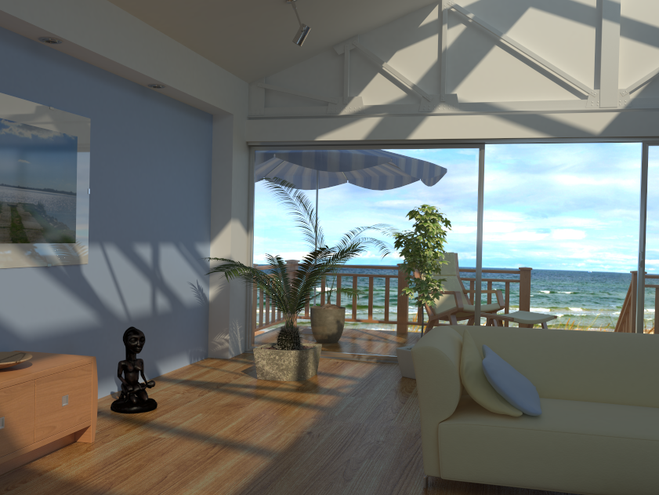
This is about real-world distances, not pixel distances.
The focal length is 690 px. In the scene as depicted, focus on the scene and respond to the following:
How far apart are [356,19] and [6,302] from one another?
368 cm

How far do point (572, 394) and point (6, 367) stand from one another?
2.76 meters

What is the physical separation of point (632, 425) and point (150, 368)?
359 centimetres

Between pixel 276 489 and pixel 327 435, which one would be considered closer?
pixel 276 489

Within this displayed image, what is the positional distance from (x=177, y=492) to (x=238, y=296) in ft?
11.5

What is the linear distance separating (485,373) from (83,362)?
204 cm

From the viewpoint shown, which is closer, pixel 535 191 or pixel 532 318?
pixel 532 318

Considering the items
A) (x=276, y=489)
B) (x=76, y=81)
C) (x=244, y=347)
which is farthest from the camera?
(x=244, y=347)

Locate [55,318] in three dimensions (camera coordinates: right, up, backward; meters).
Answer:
(-1.66, -0.43, -4.22)

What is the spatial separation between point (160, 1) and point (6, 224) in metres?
1.78

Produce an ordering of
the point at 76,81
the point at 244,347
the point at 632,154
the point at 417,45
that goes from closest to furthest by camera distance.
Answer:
1. the point at 76,81
2. the point at 417,45
3. the point at 244,347
4. the point at 632,154

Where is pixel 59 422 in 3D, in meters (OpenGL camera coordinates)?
(-1.33, -0.86, -3.43)

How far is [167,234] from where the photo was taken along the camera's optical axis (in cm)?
554

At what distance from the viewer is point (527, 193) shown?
1228 centimetres

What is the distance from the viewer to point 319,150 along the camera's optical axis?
6.48m

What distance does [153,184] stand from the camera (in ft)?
17.4

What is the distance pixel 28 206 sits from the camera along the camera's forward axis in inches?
156

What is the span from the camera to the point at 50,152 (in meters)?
4.12

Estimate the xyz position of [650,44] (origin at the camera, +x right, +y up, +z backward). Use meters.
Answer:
(2.65, 1.68, -5.72)

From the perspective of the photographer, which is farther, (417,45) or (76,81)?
(417,45)

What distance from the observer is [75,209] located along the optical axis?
4.37 m

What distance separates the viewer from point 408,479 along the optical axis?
3238 mm

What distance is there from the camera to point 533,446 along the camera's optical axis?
2.93 meters
